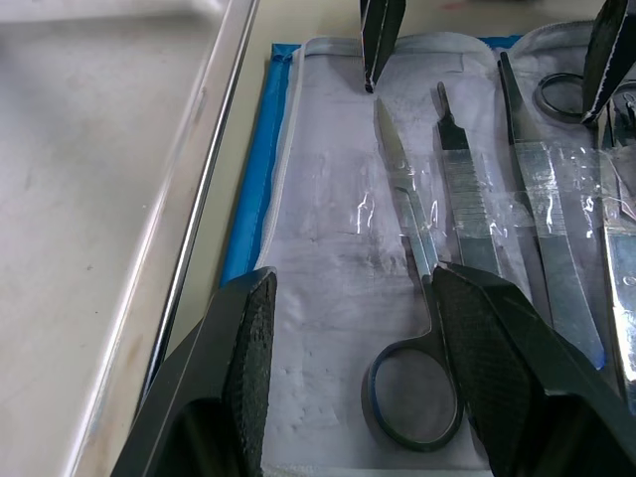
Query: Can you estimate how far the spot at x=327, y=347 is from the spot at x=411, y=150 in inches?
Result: 2.8 inches.
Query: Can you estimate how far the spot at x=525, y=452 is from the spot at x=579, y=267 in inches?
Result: 2.5 inches.
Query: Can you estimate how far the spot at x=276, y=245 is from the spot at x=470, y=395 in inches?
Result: 2.6 inches.
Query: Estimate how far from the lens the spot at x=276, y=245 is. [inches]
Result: 4.7 inches.
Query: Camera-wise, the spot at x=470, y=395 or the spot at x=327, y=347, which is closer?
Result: The spot at x=470, y=395.
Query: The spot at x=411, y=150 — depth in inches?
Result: 5.3 inches.
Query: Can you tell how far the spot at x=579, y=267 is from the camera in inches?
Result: 4.1 inches.
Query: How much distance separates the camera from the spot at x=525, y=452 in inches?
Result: 2.4 inches.
